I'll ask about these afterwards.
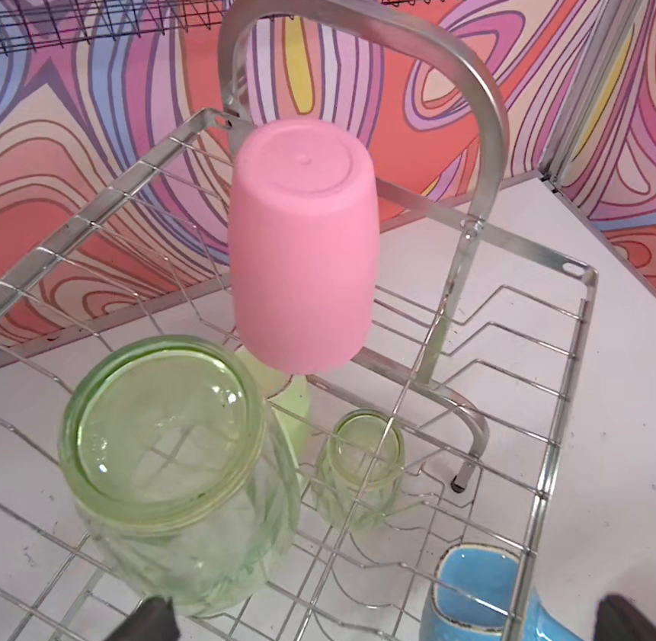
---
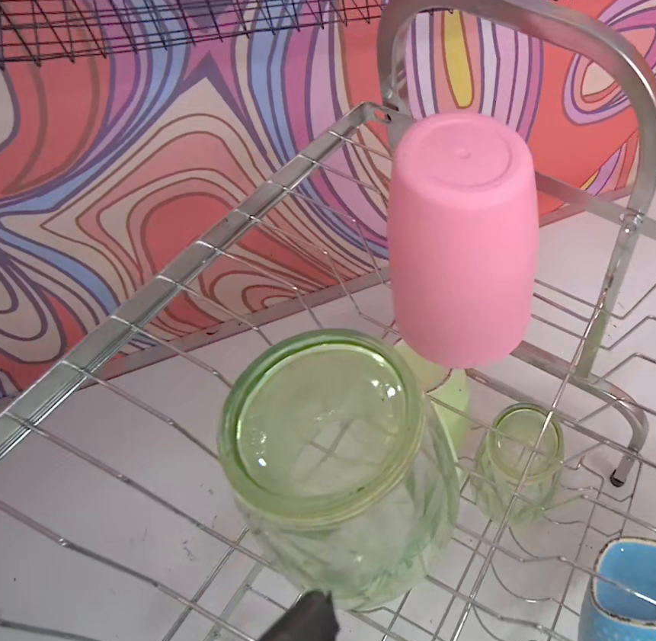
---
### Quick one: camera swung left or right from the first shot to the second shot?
Left

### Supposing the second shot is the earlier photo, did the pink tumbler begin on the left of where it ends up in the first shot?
No

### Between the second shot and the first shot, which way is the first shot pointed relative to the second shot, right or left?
Right

